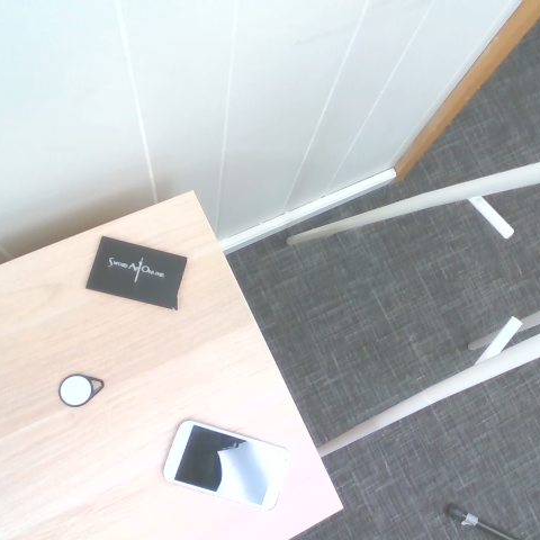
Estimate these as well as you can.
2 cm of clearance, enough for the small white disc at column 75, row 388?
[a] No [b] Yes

a

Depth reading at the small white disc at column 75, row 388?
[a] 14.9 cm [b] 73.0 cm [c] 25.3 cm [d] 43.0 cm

b

